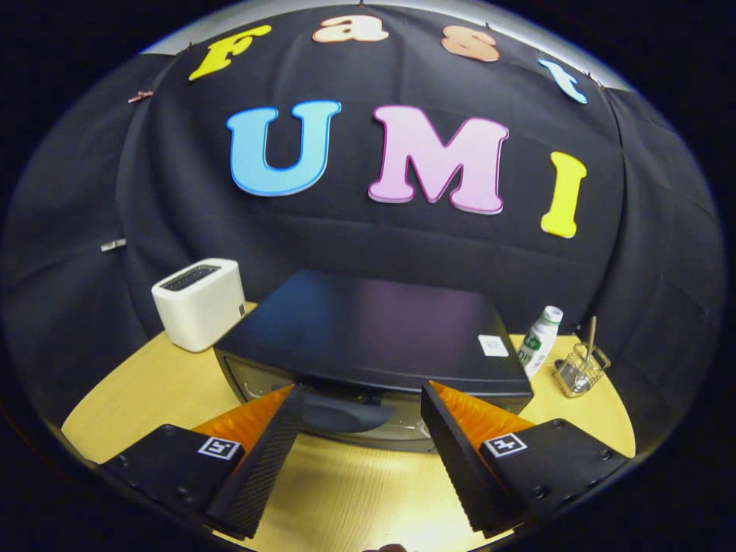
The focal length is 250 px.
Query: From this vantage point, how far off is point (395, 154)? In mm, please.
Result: 604
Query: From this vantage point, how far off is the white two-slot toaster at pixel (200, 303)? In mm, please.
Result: 406
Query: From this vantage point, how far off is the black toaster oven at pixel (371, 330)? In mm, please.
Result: 269
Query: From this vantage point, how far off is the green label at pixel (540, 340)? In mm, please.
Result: 355
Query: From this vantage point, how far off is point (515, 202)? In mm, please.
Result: 636
